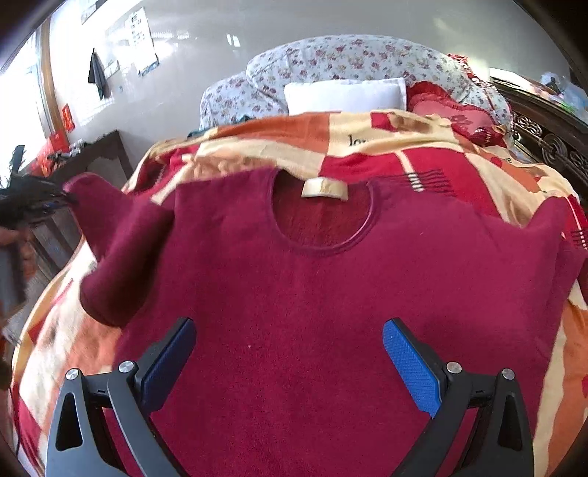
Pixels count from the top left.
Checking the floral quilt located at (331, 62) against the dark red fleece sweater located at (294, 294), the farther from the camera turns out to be the floral quilt.
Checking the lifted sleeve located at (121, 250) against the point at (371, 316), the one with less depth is the point at (371, 316).
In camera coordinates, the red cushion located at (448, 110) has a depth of twenty inches.
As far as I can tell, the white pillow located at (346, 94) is twenty-two inches from the camera.
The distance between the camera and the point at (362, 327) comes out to five inches.
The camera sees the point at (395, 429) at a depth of four inches.
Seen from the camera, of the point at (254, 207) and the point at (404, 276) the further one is the point at (254, 207).
